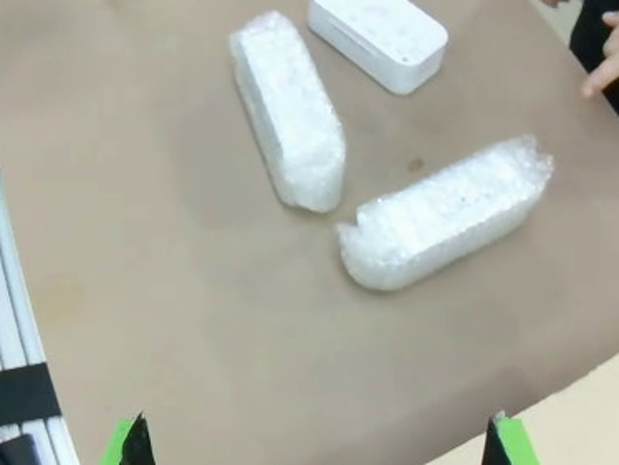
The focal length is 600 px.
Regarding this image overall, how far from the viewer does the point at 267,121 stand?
47.1 centimetres

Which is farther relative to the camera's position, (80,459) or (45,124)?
(45,124)

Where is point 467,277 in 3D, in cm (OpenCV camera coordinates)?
(13.2, 3.7, 49.0)

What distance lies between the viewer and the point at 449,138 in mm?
545

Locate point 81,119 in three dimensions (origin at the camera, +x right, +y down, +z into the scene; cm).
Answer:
(-21.6, -10.9, 53.9)

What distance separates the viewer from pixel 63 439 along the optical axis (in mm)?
548

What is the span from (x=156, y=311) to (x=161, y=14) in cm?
32.4

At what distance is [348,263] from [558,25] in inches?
68.39

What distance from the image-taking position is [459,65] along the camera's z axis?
22.90 inches

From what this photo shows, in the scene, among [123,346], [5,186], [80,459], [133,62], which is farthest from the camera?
[133,62]

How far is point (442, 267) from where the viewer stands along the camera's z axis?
49.2 centimetres

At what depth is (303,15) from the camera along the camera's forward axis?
59.9 cm

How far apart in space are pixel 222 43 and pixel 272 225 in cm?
20.8

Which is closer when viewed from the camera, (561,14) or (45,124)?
(45,124)

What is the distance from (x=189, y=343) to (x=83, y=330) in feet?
0.293

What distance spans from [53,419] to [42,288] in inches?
6.64

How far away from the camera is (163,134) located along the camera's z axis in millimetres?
534

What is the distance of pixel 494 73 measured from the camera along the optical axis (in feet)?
1.902

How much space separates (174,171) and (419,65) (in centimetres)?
23.9

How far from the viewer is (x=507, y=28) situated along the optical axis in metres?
0.608

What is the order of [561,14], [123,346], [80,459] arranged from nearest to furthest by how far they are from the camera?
[80,459], [123,346], [561,14]

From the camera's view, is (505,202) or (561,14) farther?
(561,14)

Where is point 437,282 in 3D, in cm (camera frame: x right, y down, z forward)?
(10.6, 4.0, 48.8)
